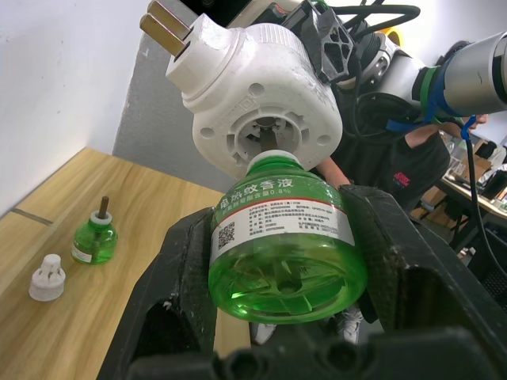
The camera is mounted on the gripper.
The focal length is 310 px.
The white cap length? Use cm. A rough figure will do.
4 centimetres.
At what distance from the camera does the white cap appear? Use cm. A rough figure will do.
26 centimetres.
